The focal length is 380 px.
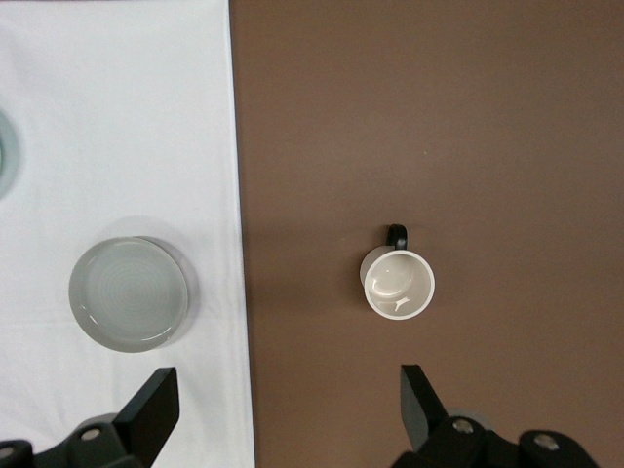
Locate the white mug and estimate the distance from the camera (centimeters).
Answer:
(401, 283), 59.2 centimeters

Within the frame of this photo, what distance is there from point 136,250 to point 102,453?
21.20 inches

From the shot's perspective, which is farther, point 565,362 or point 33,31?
point 565,362

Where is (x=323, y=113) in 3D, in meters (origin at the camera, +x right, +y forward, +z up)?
(0.013, 0.567, 0.183)

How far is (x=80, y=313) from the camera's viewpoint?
0.589 m

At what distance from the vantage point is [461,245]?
589 millimetres

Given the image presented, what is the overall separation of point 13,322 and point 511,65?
2.880ft

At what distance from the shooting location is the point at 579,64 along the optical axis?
55.5cm

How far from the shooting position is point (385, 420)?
624mm

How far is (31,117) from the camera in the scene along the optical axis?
569 millimetres

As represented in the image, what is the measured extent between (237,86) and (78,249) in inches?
14.06

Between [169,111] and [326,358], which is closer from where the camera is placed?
[169,111]

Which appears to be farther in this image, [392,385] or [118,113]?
[392,385]

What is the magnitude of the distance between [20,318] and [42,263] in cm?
10.0

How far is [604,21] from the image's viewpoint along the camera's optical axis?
548 mm

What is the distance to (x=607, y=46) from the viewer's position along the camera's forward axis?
552mm

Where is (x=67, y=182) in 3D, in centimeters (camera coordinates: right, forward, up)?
(-38.3, 58.0, 8.2)

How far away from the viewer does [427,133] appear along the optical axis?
56.9cm
